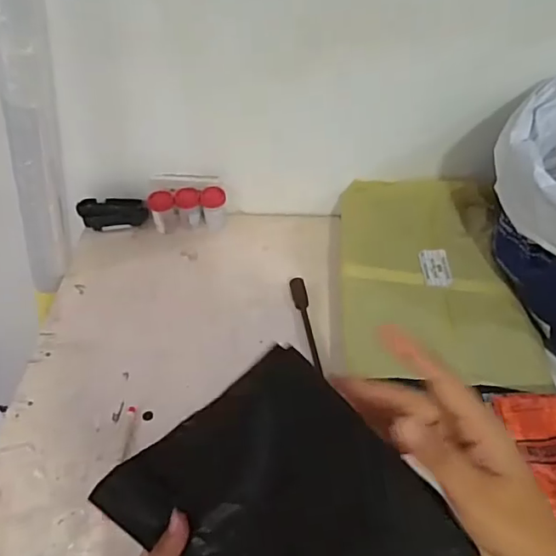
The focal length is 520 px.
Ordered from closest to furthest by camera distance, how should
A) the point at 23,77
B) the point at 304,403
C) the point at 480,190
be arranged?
the point at 304,403 → the point at 23,77 → the point at 480,190

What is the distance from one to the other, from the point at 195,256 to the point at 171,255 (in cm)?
4.1

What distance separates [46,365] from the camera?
735 mm

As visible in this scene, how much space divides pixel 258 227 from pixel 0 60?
459 mm

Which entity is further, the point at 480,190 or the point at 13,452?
the point at 480,190

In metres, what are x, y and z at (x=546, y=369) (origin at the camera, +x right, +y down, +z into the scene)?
(0.351, 0.119, 0.677)

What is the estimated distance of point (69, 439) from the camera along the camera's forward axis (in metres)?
0.659

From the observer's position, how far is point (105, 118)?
2.739 feet

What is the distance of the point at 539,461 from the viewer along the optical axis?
53.9cm

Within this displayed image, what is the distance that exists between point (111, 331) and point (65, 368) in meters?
0.083

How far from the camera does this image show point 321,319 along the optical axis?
2.579ft

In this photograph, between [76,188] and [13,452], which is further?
[76,188]

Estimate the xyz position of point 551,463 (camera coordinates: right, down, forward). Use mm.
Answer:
(283, 192, 536)

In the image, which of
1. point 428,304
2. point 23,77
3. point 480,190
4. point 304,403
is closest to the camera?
point 304,403

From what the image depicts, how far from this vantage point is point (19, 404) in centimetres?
69.1

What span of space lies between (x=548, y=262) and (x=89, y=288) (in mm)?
673

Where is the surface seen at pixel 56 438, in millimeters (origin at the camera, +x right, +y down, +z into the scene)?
(-282, 204, 659)

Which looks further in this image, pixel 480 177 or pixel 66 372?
pixel 480 177

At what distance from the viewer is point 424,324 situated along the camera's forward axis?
0.703 meters

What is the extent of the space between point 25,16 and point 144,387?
479 mm

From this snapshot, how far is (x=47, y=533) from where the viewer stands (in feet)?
1.922

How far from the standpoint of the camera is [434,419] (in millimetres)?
284

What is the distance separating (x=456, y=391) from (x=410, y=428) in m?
0.038
